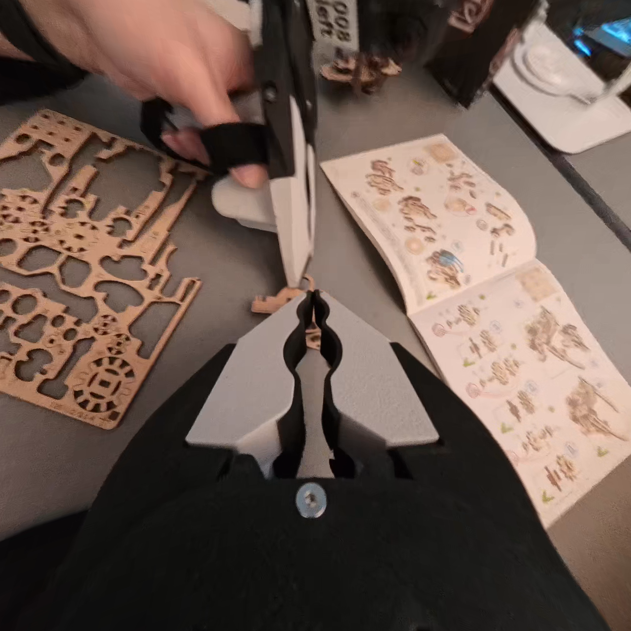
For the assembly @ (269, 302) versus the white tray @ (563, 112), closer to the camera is the assembly.
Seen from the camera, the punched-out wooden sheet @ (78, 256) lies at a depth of 16.9 centimetres.
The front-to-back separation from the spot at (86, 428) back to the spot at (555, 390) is 5.2 centimetres.
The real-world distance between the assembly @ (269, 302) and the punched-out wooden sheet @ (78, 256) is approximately 12.5 centimetres.
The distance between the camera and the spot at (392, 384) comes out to 7.9 centimetres.
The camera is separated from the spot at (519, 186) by 26.2 centimetres.
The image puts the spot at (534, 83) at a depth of 30.9 centimetres.
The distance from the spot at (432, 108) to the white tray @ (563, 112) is 16.8 centimetres.
